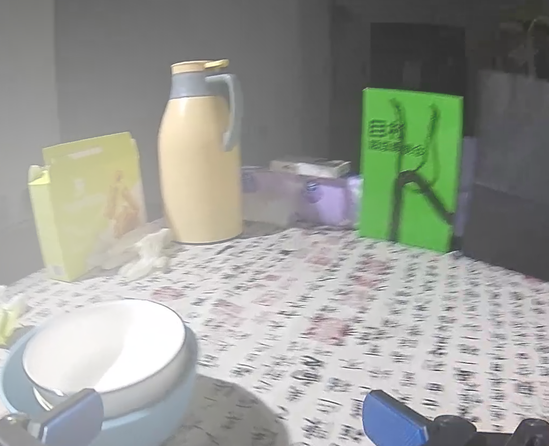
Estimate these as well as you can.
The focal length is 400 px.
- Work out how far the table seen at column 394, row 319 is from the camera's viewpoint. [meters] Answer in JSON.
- {"answer_m": 0.450}
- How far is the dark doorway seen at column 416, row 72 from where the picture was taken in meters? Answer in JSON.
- {"answer_m": 4.200}
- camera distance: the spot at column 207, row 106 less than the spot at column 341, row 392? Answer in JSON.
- {"answer": false}
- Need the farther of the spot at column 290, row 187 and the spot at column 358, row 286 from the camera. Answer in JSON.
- {"answer": "spot at column 290, row 187"}
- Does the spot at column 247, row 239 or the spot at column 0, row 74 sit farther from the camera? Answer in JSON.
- {"answer": "spot at column 0, row 74"}
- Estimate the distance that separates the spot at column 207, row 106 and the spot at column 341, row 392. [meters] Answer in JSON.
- {"answer_m": 0.493}
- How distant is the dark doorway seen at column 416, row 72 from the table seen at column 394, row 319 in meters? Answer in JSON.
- {"answer_m": 4.457}
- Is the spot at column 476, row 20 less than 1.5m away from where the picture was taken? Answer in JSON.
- {"answer": false}
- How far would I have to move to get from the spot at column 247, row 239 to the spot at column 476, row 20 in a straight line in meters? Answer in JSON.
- {"answer_m": 4.056}
